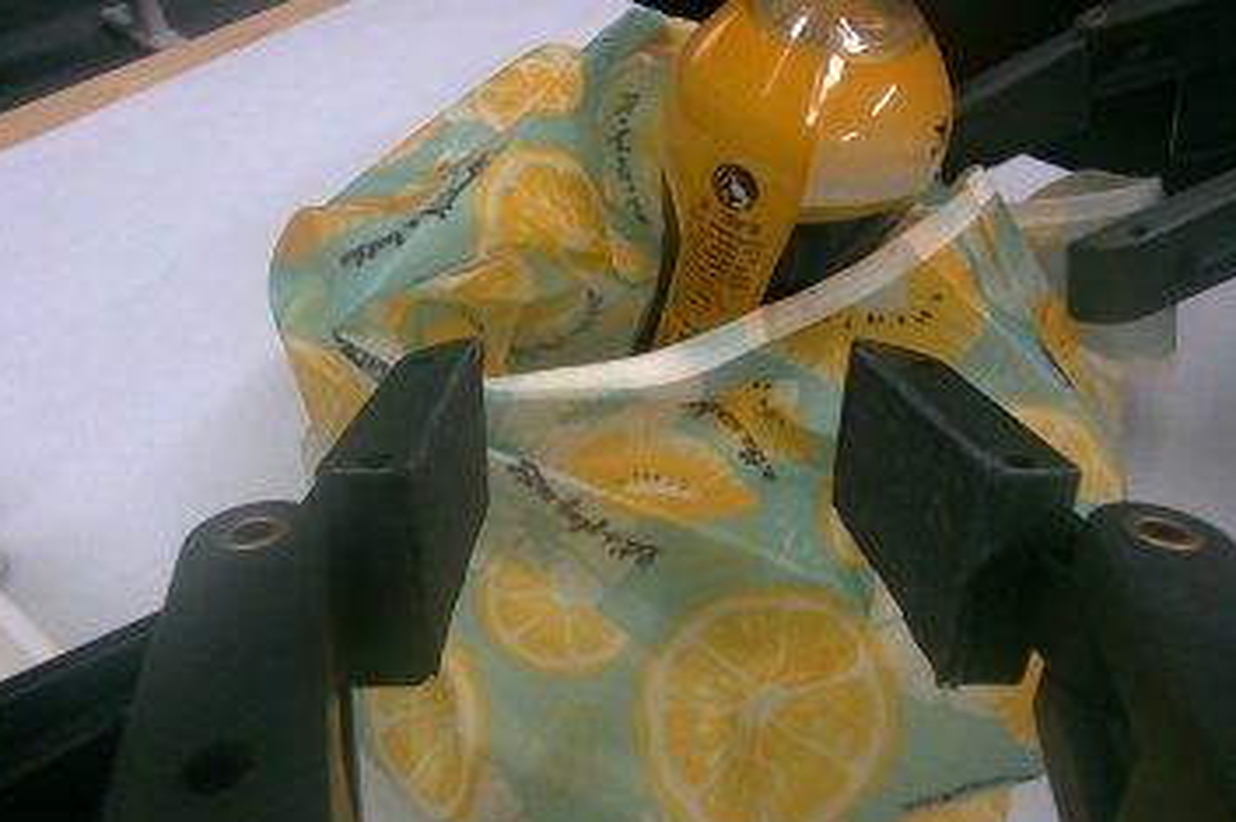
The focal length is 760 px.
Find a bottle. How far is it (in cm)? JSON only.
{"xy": [803, 120], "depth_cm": 14.2}
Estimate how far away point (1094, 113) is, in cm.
21.7
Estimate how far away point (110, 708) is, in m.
0.07
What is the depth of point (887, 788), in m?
0.15
